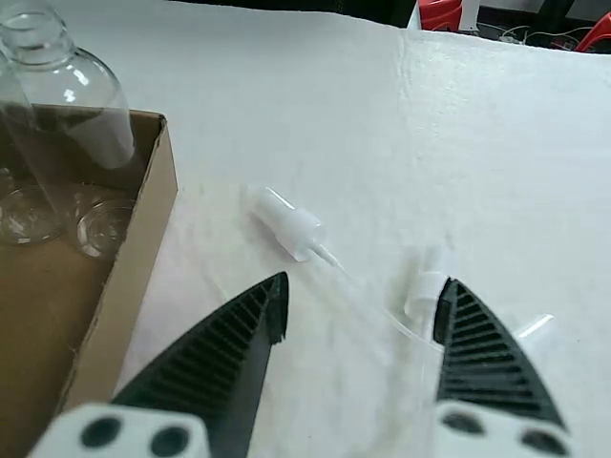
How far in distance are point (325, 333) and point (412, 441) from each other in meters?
0.056

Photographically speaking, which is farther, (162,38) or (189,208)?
(162,38)

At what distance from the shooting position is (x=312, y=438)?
0.175 metres

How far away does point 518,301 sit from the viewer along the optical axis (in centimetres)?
22.2

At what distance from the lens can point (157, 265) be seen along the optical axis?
8.43 inches

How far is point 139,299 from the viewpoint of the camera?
0.194 metres

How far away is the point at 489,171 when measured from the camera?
0.909 ft

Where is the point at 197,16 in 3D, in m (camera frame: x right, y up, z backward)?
(-0.084, 0.169, -0.354)

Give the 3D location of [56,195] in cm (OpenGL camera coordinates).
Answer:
(-10.3, 1.2, -18.4)

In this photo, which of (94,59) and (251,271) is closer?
(94,59)

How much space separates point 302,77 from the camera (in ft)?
1.041

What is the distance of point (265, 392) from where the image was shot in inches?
7.26

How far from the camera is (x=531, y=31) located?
44.44 inches

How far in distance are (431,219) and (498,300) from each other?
55 millimetres

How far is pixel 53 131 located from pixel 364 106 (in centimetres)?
20.8

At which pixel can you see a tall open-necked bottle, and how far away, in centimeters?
(67, 95), 14.6 centimeters

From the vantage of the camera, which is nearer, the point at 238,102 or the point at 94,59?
the point at 94,59

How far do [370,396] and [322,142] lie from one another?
0.515 feet
